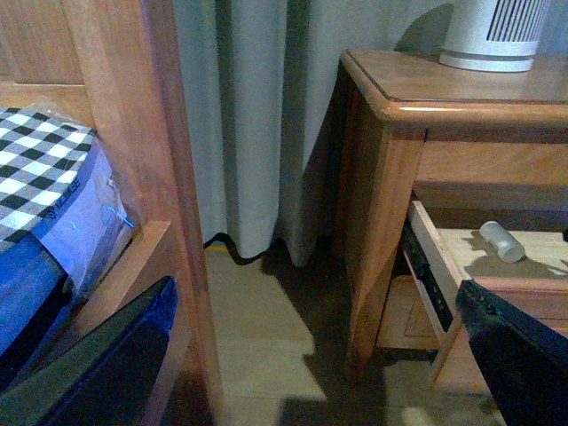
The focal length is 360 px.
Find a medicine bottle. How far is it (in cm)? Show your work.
Pixel: (503, 240)
Edge pixels: (483, 224), (519, 260)
Span in pixels = √((519 − 483)² + (260 − 224)²) = 51 px
Actual span ≈ 5.5 cm
Depth = focal length × actual span / span in pixels = 360 × 5.5 / 51 = 38.8 cm
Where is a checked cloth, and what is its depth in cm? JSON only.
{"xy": [35, 169], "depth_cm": 23.8}
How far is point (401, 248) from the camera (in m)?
0.46
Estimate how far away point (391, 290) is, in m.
0.52
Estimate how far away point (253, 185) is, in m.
0.80
